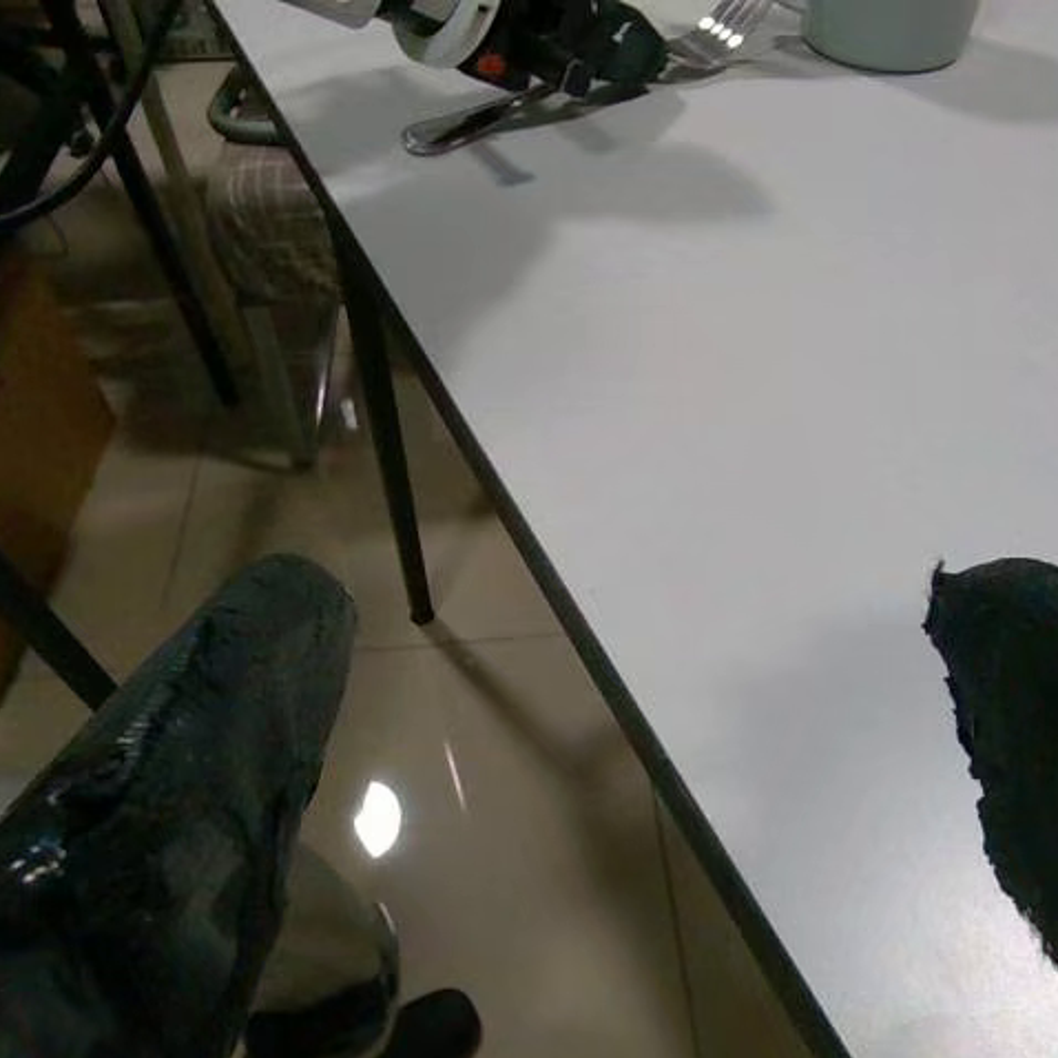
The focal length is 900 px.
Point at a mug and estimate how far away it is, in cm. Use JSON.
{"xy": [873, 34], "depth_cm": 39.9}
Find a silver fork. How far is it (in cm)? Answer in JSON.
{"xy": [704, 49], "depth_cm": 42.0}
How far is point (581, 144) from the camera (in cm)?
38.8
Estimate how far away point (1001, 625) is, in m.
0.09
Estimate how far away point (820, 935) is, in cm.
17.8
